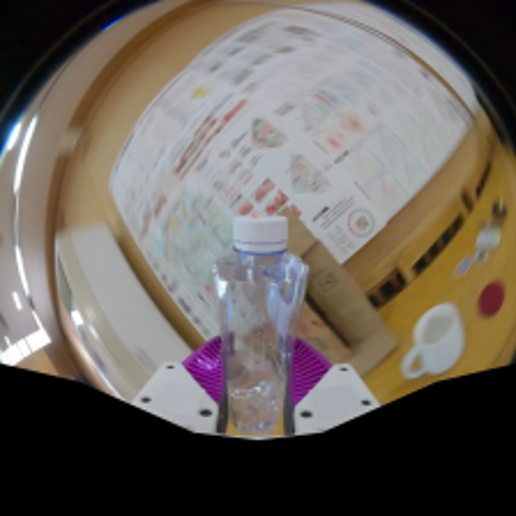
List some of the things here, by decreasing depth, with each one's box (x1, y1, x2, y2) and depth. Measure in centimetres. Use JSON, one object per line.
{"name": "large printed paper poster", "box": [111, 9, 470, 339], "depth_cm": 50.7}
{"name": "brown cardboard box", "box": [281, 210, 396, 375], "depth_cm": 46.6}

